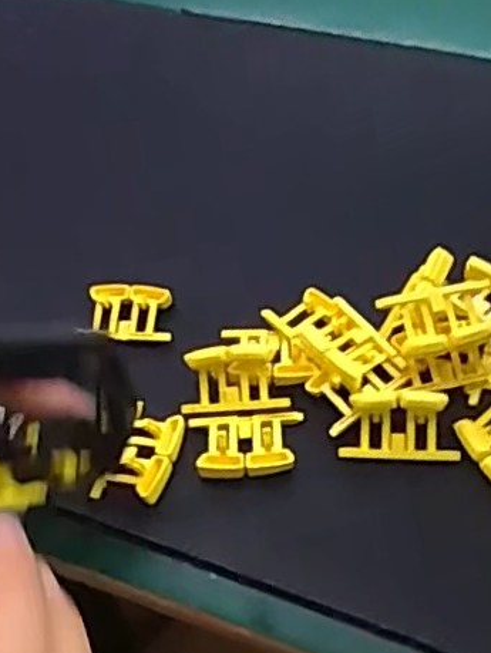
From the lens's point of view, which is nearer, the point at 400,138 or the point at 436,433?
the point at 436,433

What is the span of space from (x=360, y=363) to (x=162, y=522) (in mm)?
99

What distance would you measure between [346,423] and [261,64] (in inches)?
10.01

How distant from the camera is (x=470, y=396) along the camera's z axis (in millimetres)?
313

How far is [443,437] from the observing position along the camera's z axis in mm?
300

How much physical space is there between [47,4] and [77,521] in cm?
34.4

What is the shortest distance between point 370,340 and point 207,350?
0.07 metres

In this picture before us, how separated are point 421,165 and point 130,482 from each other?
12.30 inches

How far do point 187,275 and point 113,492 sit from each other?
325mm

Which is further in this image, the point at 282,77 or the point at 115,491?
the point at 282,77

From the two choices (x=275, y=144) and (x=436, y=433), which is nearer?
(x=436, y=433)

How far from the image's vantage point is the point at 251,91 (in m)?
0.50

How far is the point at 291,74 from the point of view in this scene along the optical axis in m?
0.48

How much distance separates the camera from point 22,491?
262 mm

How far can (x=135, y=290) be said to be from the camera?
355mm

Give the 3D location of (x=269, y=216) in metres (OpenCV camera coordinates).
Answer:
(0.017, -0.076, 0.568)

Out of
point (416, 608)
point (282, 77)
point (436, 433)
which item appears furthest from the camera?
point (282, 77)

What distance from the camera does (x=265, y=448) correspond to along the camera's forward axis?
303mm

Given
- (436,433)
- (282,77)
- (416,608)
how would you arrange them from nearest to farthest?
1. (416,608)
2. (436,433)
3. (282,77)

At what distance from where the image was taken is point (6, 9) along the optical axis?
1.724 ft

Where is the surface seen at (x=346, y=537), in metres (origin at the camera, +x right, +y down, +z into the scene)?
(0.037, 0.077, 0.289)

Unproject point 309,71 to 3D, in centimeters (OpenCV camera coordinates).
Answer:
(3.7, -14.6, 47.3)

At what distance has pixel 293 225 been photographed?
57.3 centimetres
